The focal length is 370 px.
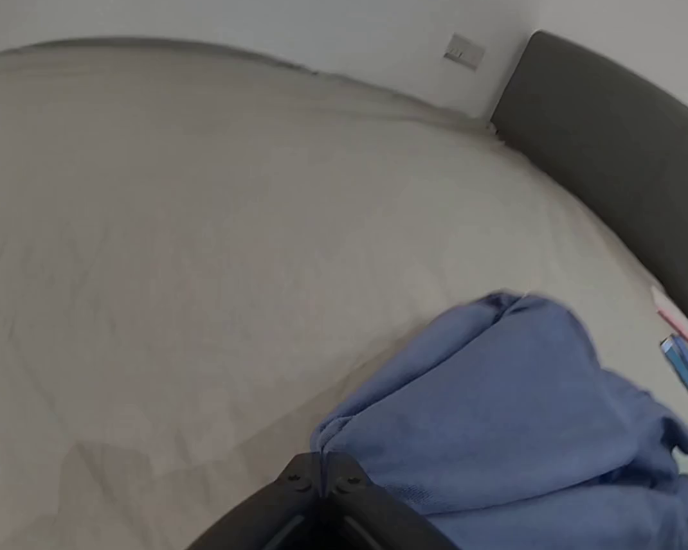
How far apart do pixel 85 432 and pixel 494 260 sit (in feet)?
1.584

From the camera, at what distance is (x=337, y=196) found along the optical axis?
0.449 meters

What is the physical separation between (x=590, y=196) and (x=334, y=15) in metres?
1.004

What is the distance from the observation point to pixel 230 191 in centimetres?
38.2

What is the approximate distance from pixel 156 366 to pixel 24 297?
0.403 ft

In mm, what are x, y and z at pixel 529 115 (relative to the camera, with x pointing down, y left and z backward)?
(-625, -718, -1222)

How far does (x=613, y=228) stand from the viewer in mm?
958

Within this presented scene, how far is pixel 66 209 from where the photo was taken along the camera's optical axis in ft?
0.914

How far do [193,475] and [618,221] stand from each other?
49.39 inches

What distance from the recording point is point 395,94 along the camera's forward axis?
3.787 feet

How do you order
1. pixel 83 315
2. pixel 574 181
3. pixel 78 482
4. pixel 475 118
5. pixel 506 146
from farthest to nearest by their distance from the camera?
pixel 475 118
pixel 506 146
pixel 574 181
pixel 83 315
pixel 78 482

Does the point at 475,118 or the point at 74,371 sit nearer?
the point at 74,371

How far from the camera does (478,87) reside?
1.319 m

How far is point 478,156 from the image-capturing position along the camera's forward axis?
885 millimetres

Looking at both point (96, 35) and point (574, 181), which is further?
point (574, 181)

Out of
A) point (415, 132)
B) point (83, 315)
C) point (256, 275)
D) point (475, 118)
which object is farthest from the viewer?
point (475, 118)

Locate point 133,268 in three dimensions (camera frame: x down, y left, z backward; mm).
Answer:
(-7, 166, -258)

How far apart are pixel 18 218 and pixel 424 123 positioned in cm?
94.3

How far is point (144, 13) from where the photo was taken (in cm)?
76.2

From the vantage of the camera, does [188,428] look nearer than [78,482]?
No

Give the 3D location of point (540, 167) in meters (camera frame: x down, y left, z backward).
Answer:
(-0.408, -0.729, -1.205)

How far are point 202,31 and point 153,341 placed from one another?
3.441 ft

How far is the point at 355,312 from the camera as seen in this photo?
1.010ft
